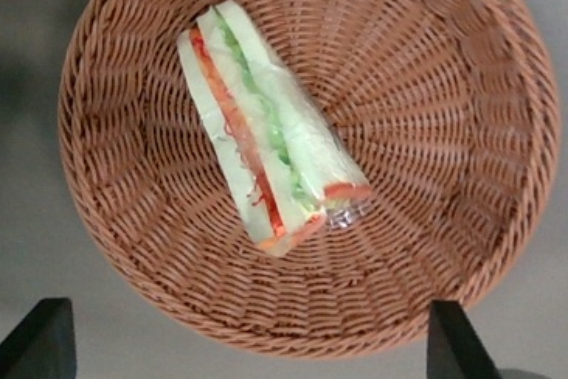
- Toward the basket at pixel (452, 44) in the image: is the sandwich moved up or down?
- Up
- If the sandwich were picked up and set down at the basket at pixel (452, 44), which way would it have moved across the image: left or right?
- Right
